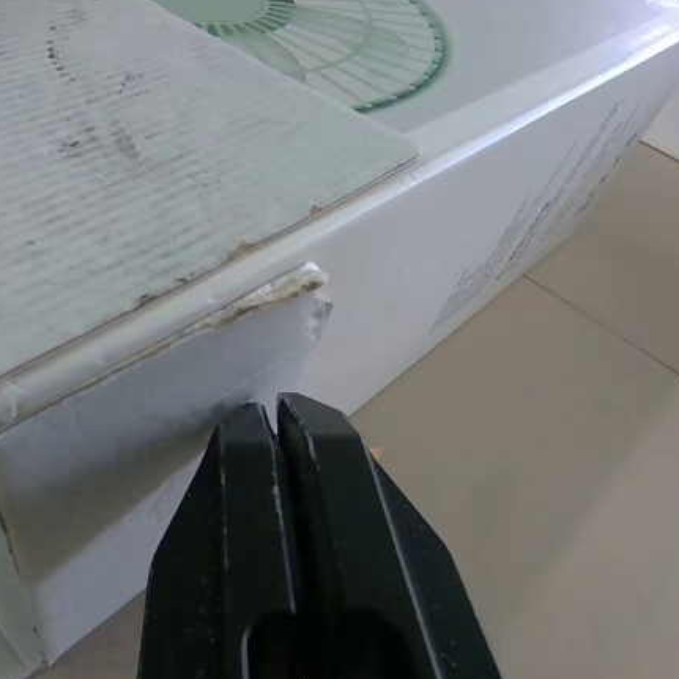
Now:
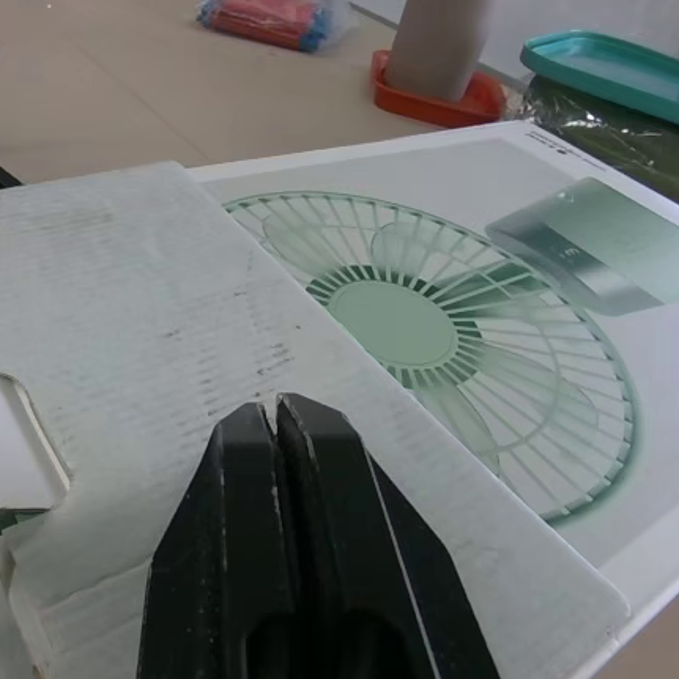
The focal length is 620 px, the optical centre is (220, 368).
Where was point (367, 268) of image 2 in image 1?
out of view
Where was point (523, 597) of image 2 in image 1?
[318, 151]
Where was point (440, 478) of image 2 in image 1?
[240, 84]
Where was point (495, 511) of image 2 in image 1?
[295, 102]
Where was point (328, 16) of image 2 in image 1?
out of view
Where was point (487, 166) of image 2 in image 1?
out of view
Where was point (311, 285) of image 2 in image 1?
out of view
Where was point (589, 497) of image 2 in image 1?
[393, 95]
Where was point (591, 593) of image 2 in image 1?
[386, 146]
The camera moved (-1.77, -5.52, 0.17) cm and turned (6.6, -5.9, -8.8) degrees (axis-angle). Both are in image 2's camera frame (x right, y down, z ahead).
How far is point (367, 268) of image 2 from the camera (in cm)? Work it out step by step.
In image 1: out of view, so can't triangulate
Depth: about 15.7 cm
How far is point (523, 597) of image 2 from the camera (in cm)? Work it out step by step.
In image 1: (318, 151)
Lens distortion: small
Corrected for the turn = (318, 151) rotated by (-6.6, 5.9, 8.8) degrees = (407, 246)
Shift in y = 246 - 597 = -351 px
Pixels from centre = 246 - 368 = -122 px
Depth = (focal length * move down - pixels from centre * move ahead) / shift = (620 * (-5.52) - (-122) * 0.17) / (-351) = (-3422.4 - (-20.74)) / (-351) = -3401.66 / (-351) = 9.7 cm
